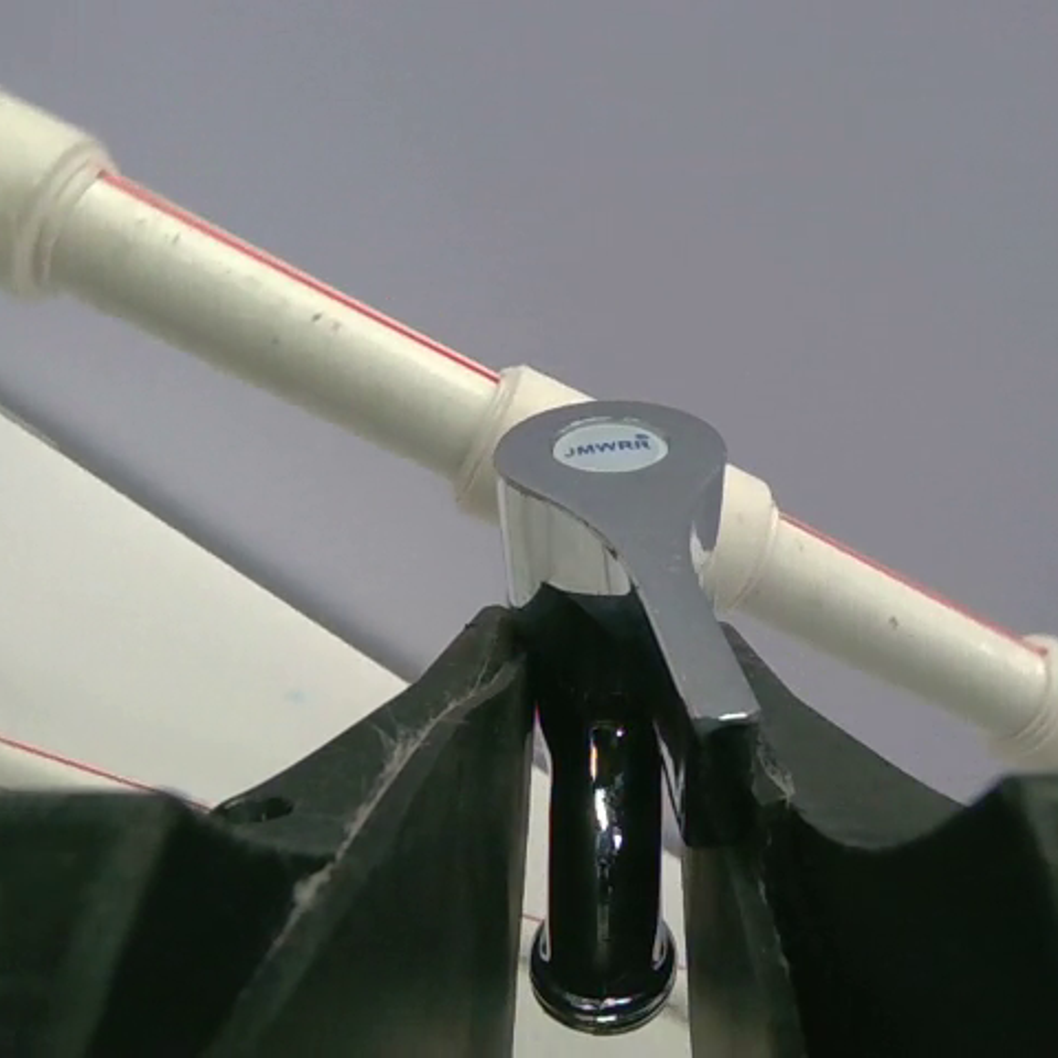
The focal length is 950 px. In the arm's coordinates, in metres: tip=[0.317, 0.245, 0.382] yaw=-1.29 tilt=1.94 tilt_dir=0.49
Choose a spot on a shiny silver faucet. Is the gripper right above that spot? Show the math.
Shiny silver faucet: pixel (613, 552)
Spot straight below the gripper: (609, 641)
Gap right in the image ≈ -0.011 m
Gap up in the image ≈ -0.022 m, ignoring height (the point only appears above the landing spot because of the viewpoint)
Image right, in the arm's axes = (cos(yaw), sin(yaw)) = (cos(-1.29), sin(-1.29)) = (0.277, -0.961)
Image up, in the arm's axes = (-sin(yaw), cos(yaw)) = (0.961, 0.277)
Move = gap right × image right + gap up × image up = -0.011 × (0.277, -0.961) + (-0.022) × (0.961, 0.277) = (-0.024, 0.004) m
Target = tip + move = (0.317, 0.245) + (-0.024, 0.004) = (0.293, 0.249) m
Length of the move = √((-0.024)² + 0.004²) = 0.024 m
Lined up (within 0.02 m)? 0.024 ≥ 0.02, so no
